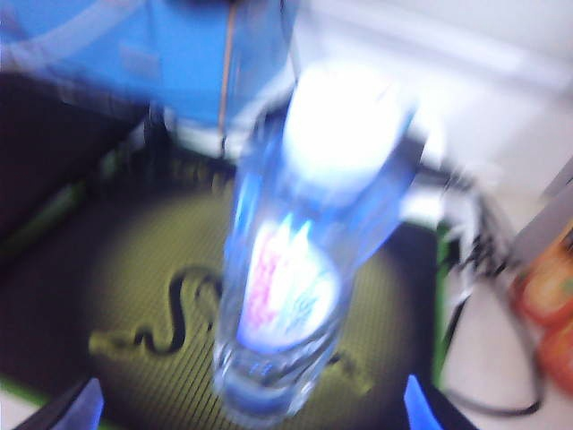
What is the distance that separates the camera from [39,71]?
0.39m

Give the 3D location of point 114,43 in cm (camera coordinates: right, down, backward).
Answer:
(-16.5, -15.9, -38.1)

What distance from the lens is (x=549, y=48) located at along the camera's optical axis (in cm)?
46.8

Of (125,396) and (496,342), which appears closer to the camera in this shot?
(125,396)

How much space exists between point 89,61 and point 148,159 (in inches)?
5.06

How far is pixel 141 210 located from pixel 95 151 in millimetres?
58

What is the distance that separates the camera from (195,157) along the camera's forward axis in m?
0.38

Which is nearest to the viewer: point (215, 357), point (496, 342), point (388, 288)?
point (215, 357)

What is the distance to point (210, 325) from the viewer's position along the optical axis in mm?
255

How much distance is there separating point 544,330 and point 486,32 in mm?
336

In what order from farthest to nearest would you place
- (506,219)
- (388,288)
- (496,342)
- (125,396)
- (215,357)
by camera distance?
(506,219), (496,342), (388,288), (215,357), (125,396)

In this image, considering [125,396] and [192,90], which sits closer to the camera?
[125,396]

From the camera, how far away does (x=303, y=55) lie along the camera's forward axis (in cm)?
54.1

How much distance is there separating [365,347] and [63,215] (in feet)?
0.76

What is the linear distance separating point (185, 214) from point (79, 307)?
4.12 inches

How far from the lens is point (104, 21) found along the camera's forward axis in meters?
0.37

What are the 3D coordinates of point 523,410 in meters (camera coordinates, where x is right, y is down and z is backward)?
(0.185, 0.158, -0.326)

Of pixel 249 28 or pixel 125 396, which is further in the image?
pixel 249 28

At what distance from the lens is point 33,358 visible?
219 mm

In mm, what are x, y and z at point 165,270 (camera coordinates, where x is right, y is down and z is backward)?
(-86, 39, -279)

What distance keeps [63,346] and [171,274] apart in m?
0.07

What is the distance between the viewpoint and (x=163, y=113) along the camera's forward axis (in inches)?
15.75

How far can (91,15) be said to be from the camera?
370 millimetres
